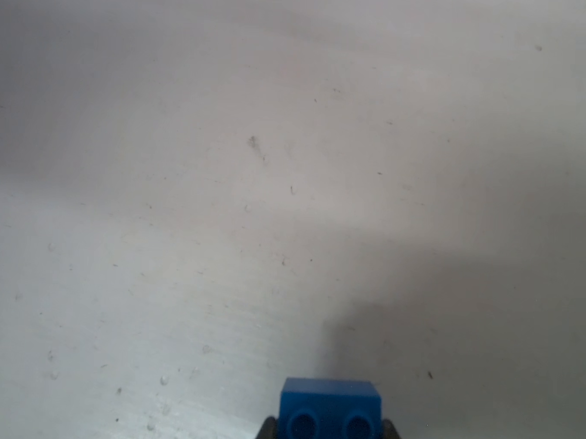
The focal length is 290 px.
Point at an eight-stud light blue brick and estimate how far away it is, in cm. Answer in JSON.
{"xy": [329, 425], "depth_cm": 8.4}
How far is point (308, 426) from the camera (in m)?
0.08
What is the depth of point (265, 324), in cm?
13.8
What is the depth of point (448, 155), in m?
0.15
